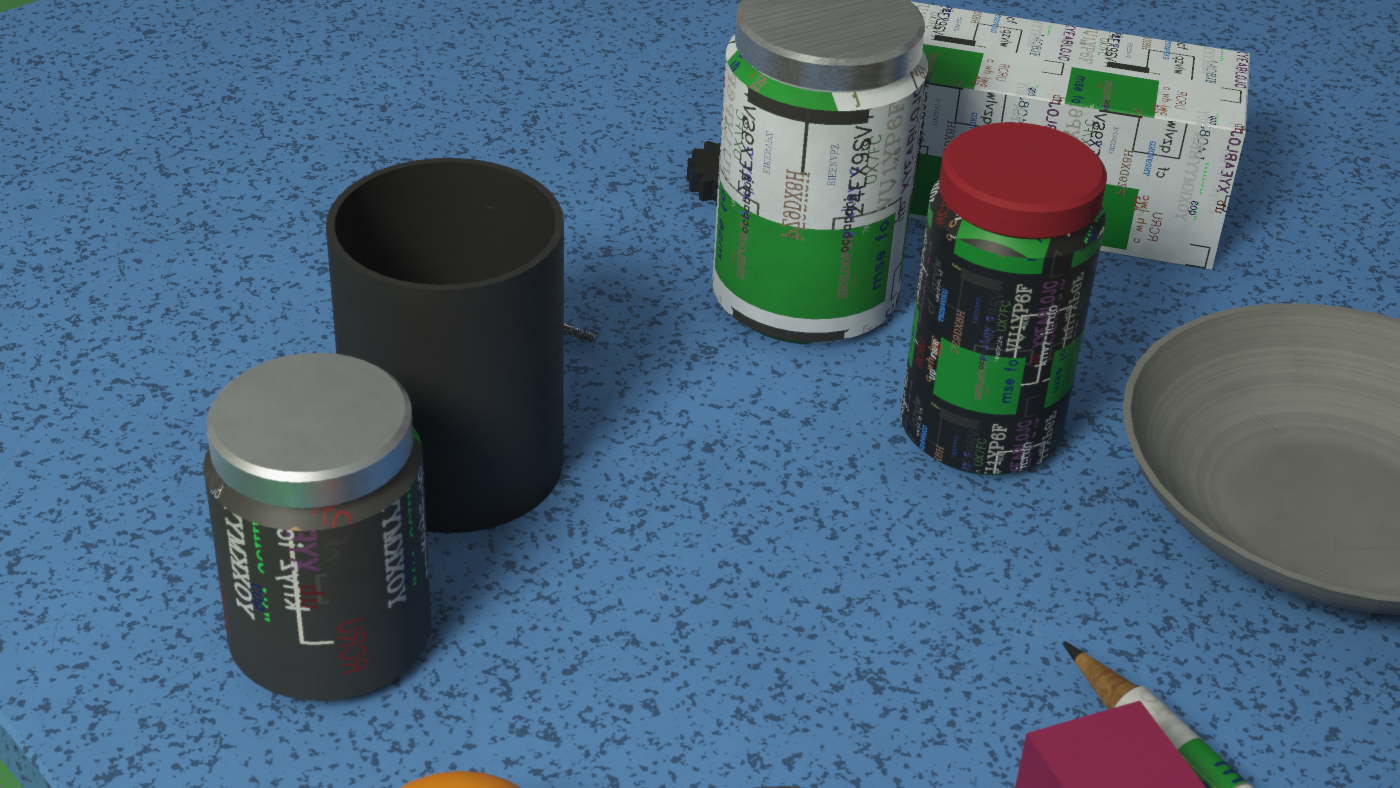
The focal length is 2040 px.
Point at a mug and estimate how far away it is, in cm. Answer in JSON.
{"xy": [460, 334], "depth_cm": 70.8}
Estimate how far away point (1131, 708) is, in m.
0.65
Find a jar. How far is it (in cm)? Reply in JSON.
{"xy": [1003, 296], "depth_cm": 74.5}
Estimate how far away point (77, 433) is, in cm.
80.1
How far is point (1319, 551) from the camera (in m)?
0.77
